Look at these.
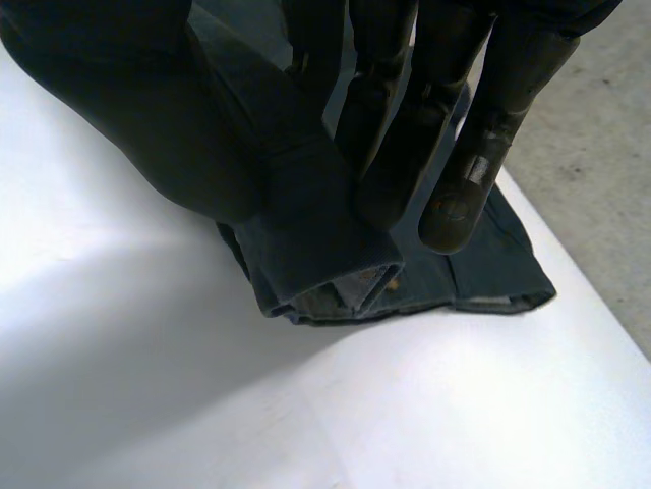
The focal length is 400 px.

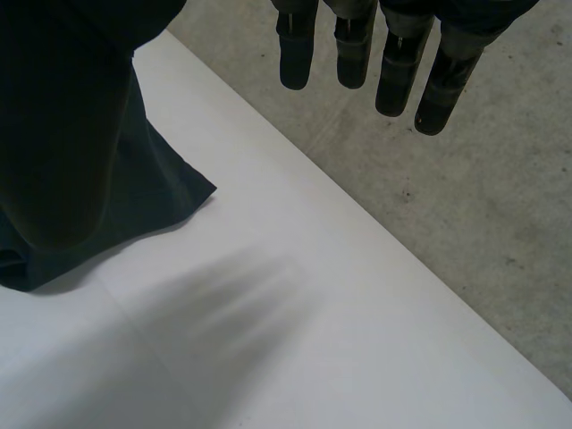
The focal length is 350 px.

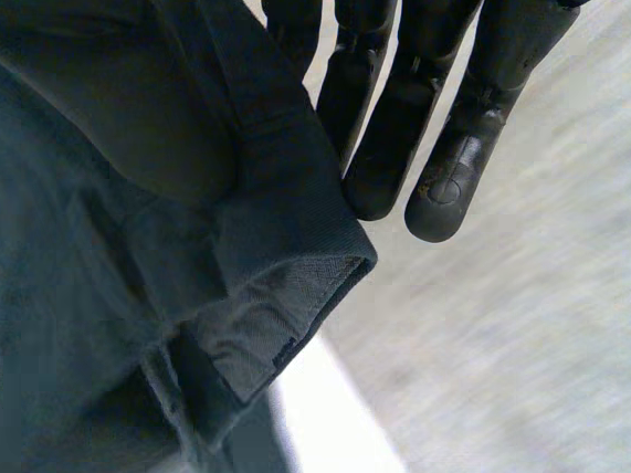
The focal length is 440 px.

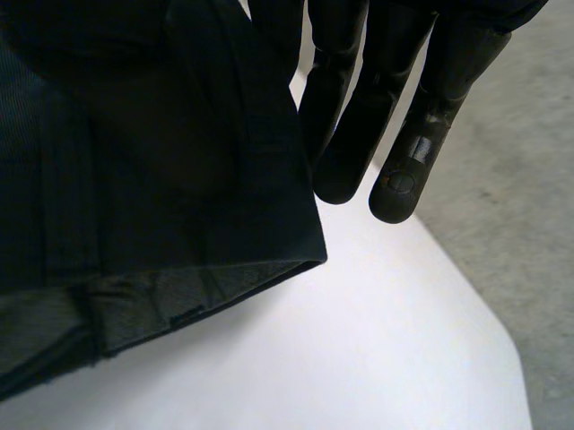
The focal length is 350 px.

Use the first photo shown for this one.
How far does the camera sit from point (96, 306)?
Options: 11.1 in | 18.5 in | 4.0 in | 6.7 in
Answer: 6.7 in
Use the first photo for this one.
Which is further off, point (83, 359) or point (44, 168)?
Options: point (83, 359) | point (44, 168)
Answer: point (44, 168)
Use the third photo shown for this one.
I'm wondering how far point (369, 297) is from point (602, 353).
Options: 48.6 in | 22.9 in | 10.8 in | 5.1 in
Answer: 10.8 in
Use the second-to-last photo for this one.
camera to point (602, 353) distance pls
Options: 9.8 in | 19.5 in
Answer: 19.5 in
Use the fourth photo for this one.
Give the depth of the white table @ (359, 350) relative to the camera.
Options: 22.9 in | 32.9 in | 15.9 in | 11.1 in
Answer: 11.1 in
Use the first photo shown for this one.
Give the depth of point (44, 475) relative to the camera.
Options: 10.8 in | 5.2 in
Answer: 5.2 in
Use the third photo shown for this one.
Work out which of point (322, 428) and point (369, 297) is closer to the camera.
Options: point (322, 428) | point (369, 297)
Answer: point (322, 428)
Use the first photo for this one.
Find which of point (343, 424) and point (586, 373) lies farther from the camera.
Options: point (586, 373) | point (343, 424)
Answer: point (586, 373)
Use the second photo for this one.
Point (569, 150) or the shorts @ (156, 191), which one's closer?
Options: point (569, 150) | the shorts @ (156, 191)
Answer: the shorts @ (156, 191)
